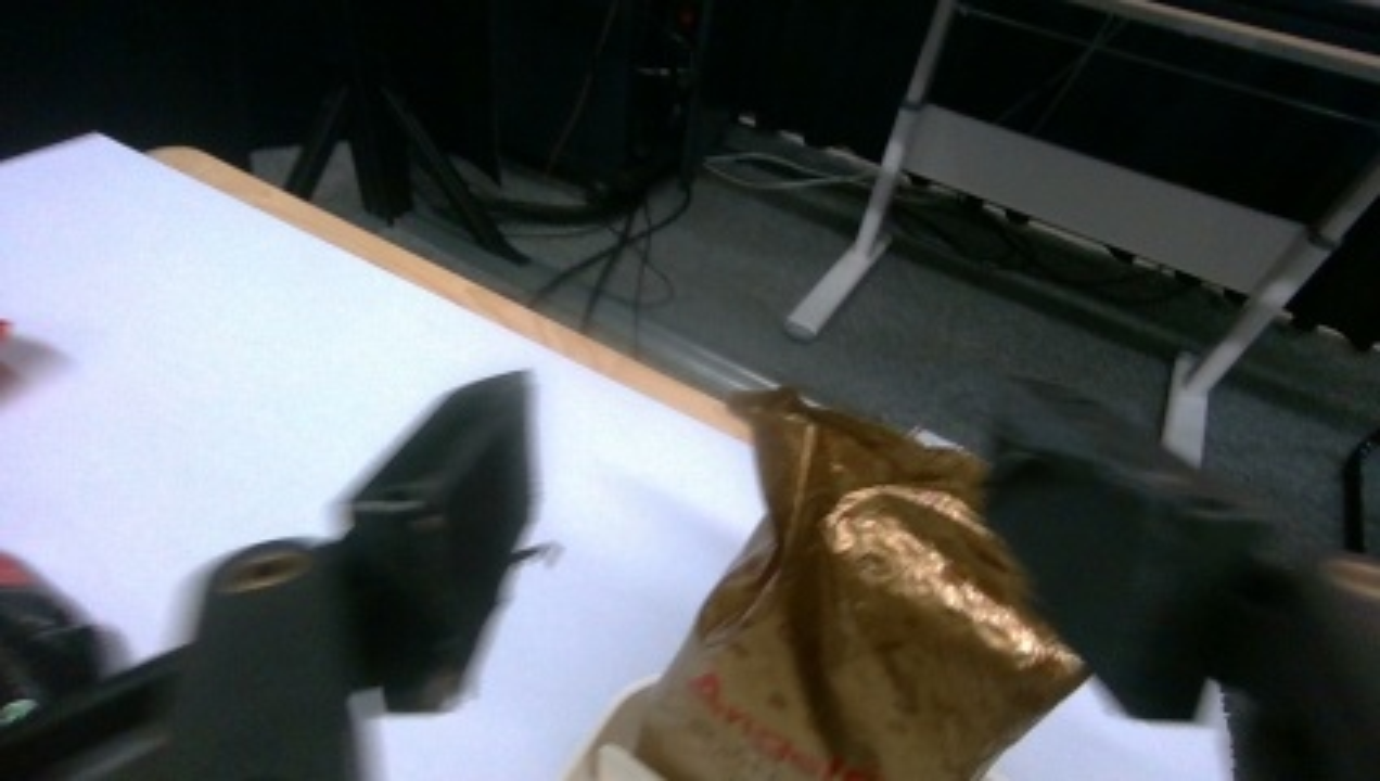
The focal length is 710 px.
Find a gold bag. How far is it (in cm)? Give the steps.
Location: (870, 665)
Endpoints: (720, 582), (1077, 683)
Size in pixels = √((1077 − 720)² + (683 − 582)²) = 371 px
Physical size ≈ 7.9 cm
Depth = focal length × physical size / size in pixels = 710 × 7.9 / 371 = 15.1 cm
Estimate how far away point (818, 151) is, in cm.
212.6
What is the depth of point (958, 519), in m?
0.15
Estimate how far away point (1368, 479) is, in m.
1.41
